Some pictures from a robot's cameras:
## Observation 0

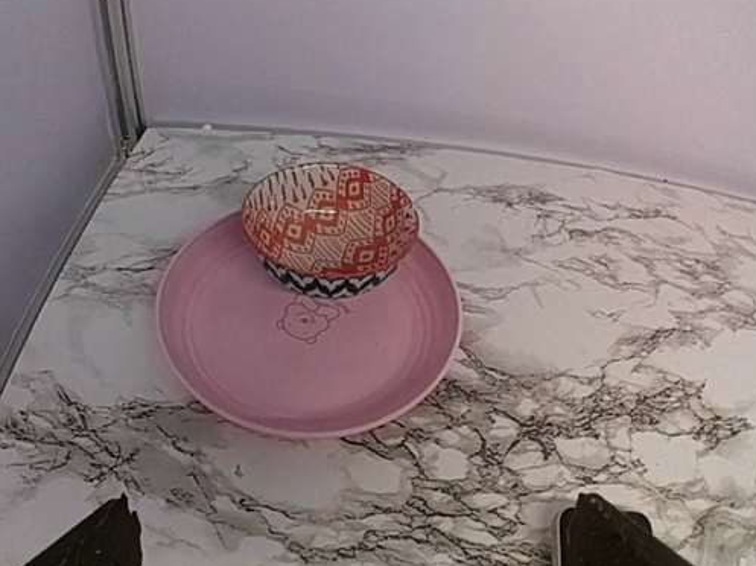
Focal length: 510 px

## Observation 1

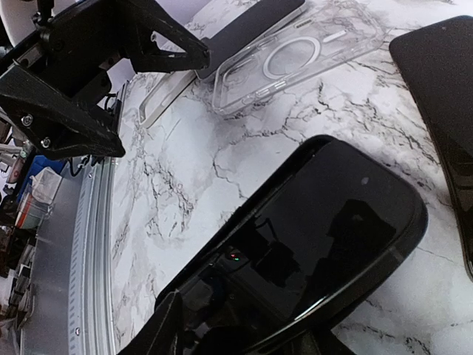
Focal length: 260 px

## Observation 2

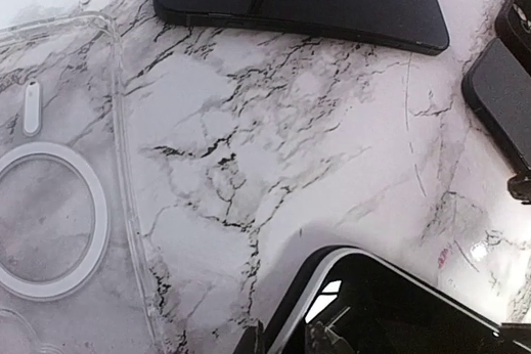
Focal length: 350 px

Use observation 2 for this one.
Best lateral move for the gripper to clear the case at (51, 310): right.
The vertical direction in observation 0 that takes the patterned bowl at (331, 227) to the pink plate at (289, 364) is down.
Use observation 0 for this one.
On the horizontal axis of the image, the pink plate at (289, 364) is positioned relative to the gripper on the left.
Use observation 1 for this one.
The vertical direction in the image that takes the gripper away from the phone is down.
